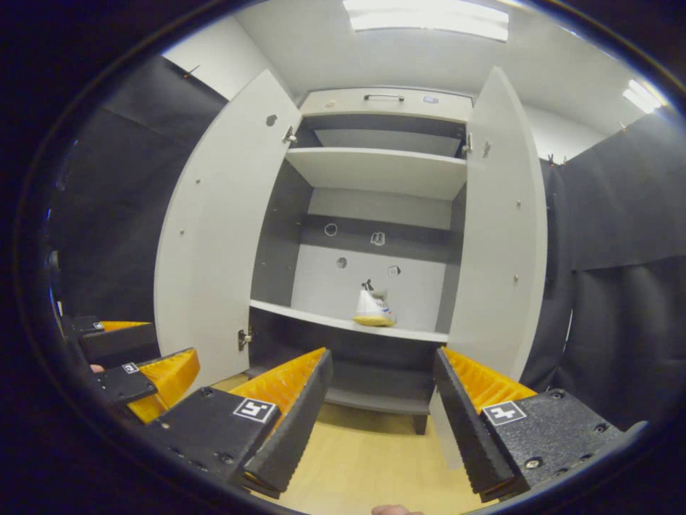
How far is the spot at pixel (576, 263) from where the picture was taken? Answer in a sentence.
I'd estimate 0.646 metres.
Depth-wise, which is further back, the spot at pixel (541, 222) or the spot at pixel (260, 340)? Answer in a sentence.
That's the spot at pixel (260, 340).
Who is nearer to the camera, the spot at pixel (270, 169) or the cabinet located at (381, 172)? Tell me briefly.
The spot at pixel (270, 169).
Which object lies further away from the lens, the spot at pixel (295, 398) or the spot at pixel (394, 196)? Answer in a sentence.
The spot at pixel (394, 196) is further away.
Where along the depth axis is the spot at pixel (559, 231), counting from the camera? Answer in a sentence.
I'd say 0.723 metres.
